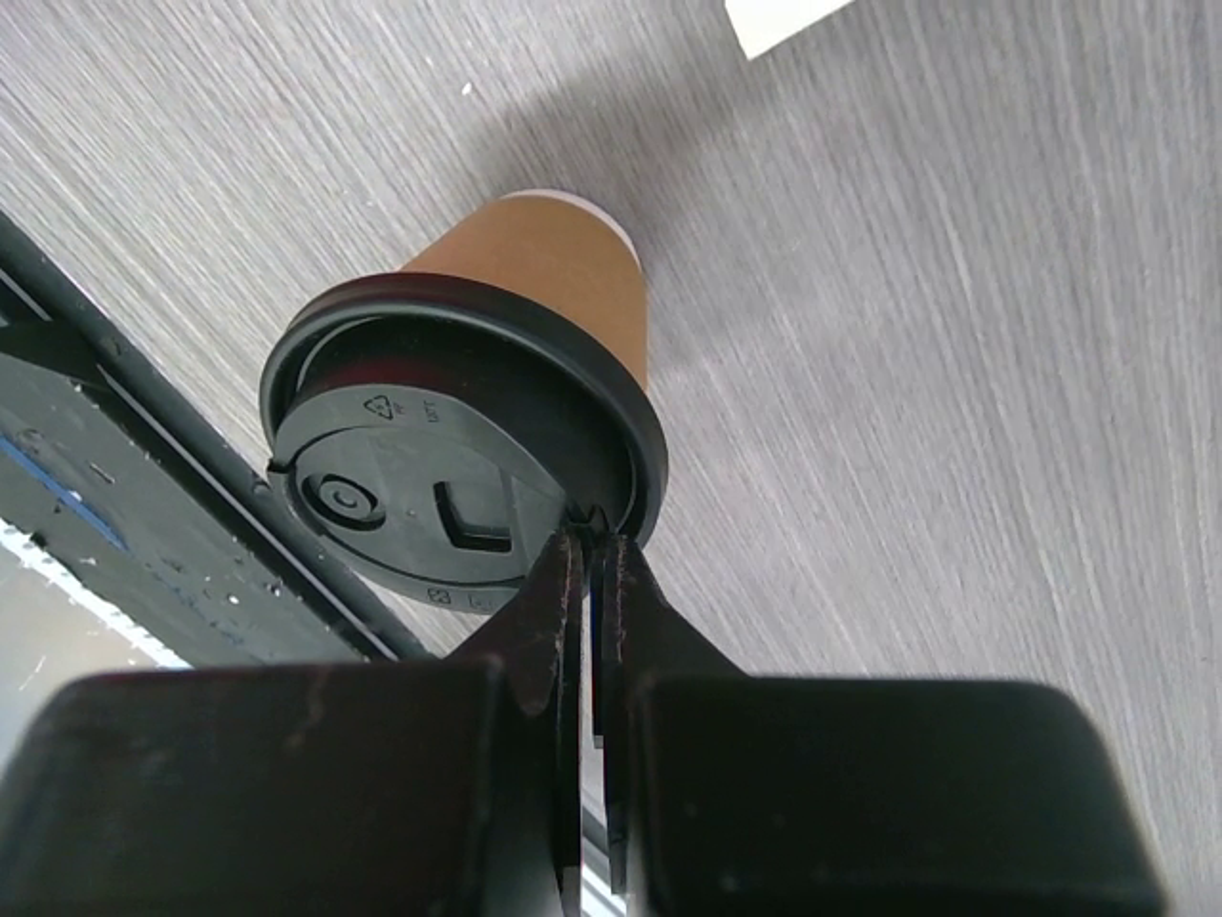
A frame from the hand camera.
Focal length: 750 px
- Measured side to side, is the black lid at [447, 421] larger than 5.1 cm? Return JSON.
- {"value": true}
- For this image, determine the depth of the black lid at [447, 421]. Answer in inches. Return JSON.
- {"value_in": 5}
